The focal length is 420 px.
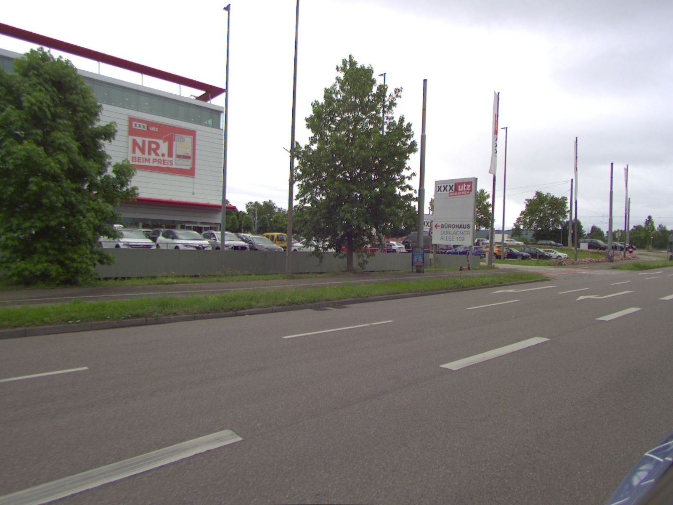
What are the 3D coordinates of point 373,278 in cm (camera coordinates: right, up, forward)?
(155, -105, 1751)

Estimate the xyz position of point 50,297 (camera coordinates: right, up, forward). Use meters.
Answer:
(-7.02, -1.07, 10.04)

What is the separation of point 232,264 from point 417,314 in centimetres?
1461

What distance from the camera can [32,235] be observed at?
37.3 ft

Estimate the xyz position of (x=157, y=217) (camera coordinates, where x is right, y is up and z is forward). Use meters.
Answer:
(-30.65, 5.70, 70.45)

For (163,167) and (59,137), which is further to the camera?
(163,167)

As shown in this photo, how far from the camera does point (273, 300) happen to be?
10.8 meters

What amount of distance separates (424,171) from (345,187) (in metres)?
5.21

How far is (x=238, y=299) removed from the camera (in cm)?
1049

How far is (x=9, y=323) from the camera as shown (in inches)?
277

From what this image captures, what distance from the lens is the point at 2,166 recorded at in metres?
10.7

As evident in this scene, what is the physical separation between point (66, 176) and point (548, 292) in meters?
15.9

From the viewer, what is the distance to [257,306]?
1027cm

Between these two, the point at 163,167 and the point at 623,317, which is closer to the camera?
the point at 623,317

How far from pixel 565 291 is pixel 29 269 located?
56.4 ft

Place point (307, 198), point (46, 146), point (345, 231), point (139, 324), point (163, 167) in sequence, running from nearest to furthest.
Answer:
point (139, 324) < point (46, 146) < point (307, 198) < point (345, 231) < point (163, 167)

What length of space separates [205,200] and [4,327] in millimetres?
72382

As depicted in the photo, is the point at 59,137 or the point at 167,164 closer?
the point at 59,137

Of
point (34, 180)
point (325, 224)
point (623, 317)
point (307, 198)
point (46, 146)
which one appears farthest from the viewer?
point (307, 198)

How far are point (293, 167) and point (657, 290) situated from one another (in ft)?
47.3

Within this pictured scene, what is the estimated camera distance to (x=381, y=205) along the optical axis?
1819 centimetres

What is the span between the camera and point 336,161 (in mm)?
18665

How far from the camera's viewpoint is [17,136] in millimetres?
11062
